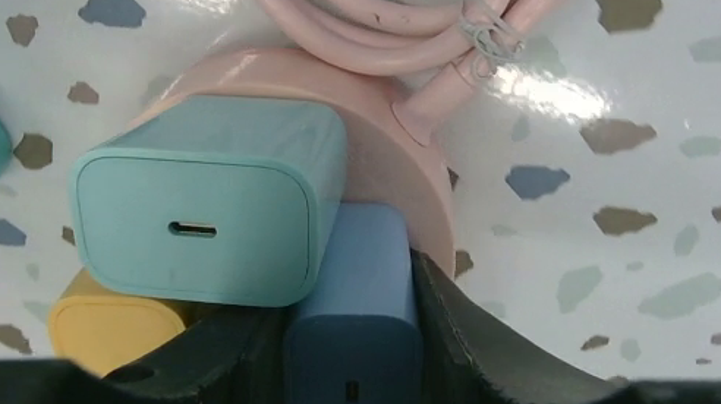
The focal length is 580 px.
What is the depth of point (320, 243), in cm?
9.8
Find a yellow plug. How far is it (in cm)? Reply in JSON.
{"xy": [109, 330], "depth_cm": 10.9}
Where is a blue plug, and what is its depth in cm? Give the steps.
Pixel: (350, 343)
Endpoints: (286, 332), (419, 332)
Apparent size = 419 - 286 = 133 px
Actual size ≈ 2.1 cm
Distance from the camera = focal length * actual size / apparent size = 580 * 2.1 / 133 = 9.2 cm
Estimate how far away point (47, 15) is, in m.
0.166
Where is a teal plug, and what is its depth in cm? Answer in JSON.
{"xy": [208, 220], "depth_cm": 9.6}
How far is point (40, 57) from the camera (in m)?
0.173
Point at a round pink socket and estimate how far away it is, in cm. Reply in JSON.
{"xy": [424, 177], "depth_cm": 14.4}
